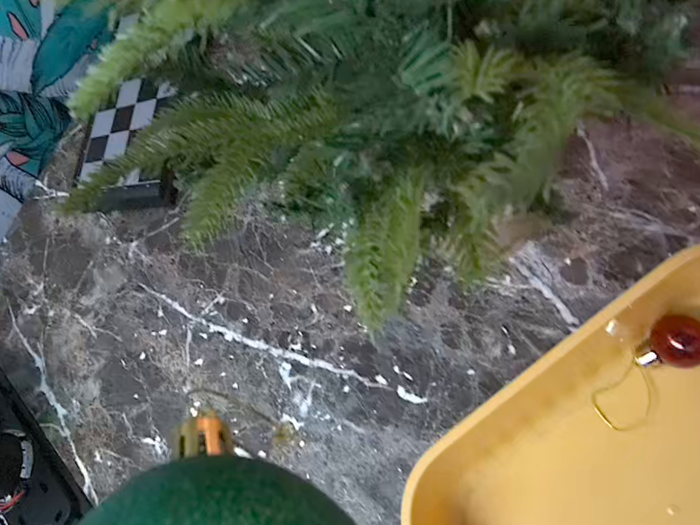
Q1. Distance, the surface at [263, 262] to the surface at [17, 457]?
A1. The vector from the surface at [263, 262] to the surface at [17, 457] has a length of 31 cm.

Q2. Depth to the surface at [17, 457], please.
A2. Relative to the camera, the surface at [17, 457] sits at a depth of 50 cm.

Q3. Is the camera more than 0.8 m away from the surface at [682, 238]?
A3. no

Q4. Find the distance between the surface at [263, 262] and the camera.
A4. The camera is separated from the surface at [263, 262] by 50 cm.

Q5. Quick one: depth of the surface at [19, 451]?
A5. The camera is separated from the surface at [19, 451] by 51 cm.

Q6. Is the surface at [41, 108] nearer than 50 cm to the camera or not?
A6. no

